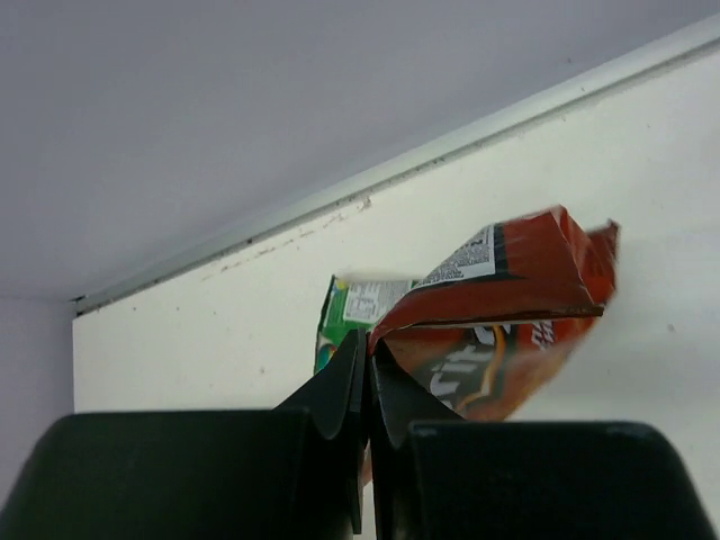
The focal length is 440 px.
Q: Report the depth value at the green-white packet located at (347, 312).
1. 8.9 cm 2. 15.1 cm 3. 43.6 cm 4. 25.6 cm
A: 3
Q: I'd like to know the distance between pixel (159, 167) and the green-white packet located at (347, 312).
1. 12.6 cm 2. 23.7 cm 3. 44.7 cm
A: 2
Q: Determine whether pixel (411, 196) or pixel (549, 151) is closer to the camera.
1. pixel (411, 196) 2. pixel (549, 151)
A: 2
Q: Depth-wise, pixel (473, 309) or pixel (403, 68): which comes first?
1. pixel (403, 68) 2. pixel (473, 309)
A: 2
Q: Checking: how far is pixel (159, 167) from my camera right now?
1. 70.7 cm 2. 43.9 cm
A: 2
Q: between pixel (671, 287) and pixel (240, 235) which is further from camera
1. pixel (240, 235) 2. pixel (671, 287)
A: 1
